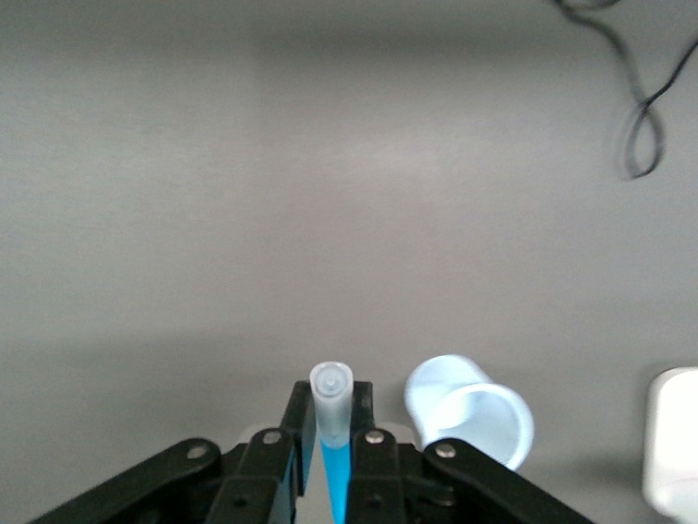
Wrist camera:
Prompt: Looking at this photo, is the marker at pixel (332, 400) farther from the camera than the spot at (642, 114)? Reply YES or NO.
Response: NO

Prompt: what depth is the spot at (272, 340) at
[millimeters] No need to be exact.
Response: 426 mm

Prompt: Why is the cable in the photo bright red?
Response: The cable is not red; it is dark grey or black.

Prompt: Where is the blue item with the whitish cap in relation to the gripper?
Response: Between the gripper's jaws

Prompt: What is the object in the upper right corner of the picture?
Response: A dark, looped cable

